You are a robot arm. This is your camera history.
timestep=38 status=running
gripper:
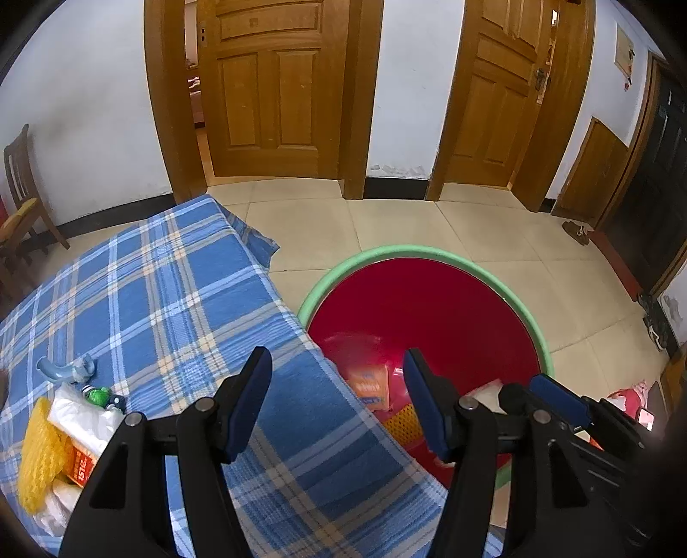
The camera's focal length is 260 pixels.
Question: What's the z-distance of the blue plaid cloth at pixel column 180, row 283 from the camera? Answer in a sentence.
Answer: The camera is 20.8 cm from the blue plaid cloth at pixel column 180, row 283.

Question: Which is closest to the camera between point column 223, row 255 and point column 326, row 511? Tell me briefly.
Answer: It looks like point column 326, row 511 is nearer.

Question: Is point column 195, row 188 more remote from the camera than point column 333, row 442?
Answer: yep

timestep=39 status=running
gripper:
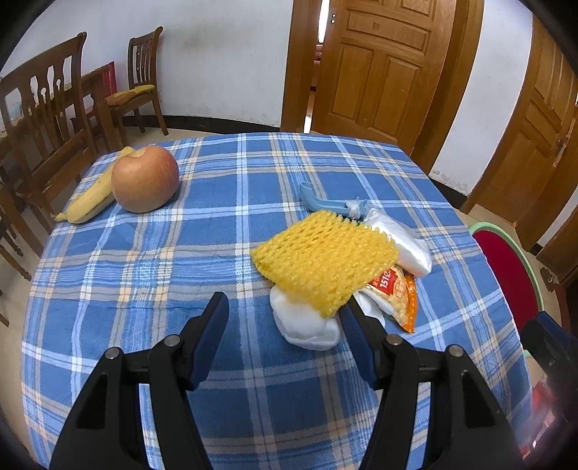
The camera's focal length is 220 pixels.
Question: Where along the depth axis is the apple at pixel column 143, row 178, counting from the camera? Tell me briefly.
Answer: About 16.5 cm.

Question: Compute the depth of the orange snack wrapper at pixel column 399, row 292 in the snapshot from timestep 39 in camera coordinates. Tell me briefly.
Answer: Estimated at 15.0 cm.

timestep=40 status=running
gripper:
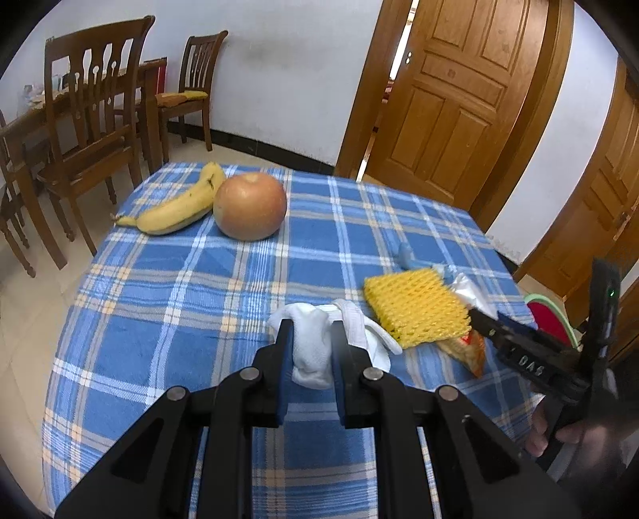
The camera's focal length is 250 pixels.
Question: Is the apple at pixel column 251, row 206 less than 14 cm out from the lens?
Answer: nope

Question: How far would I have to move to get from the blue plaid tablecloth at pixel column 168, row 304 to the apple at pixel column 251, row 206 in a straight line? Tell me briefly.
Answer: Straight line: 10.9 cm.

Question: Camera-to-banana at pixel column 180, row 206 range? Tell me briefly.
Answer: Looks like 21.4 cm.

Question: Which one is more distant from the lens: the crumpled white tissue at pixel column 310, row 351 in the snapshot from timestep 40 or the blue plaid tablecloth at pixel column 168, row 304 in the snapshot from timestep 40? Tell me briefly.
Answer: The blue plaid tablecloth, I'd say.

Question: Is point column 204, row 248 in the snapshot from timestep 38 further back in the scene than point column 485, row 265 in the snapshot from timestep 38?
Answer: nope

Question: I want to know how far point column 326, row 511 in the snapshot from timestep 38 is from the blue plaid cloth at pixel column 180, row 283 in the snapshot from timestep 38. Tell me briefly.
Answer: roughly 21.3 cm

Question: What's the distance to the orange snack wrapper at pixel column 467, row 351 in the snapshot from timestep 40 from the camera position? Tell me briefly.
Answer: Somewhere near 18.2 cm.

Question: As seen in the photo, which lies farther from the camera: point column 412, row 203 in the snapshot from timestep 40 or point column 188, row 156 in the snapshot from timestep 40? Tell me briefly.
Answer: Probably point column 188, row 156 in the snapshot from timestep 40.

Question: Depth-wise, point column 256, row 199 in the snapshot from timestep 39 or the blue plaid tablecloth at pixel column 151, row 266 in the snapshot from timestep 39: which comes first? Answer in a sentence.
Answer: The blue plaid tablecloth at pixel column 151, row 266 in the snapshot from timestep 39 is closer.

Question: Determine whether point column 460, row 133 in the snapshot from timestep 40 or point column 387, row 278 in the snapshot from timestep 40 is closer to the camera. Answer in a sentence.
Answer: Point column 387, row 278 in the snapshot from timestep 40 is the nearer one.

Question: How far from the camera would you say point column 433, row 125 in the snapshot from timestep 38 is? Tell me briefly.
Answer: Depth: 103.2 cm.

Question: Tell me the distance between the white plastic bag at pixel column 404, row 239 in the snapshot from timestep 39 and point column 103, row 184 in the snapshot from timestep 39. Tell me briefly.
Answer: Straight line: 30.5 cm.

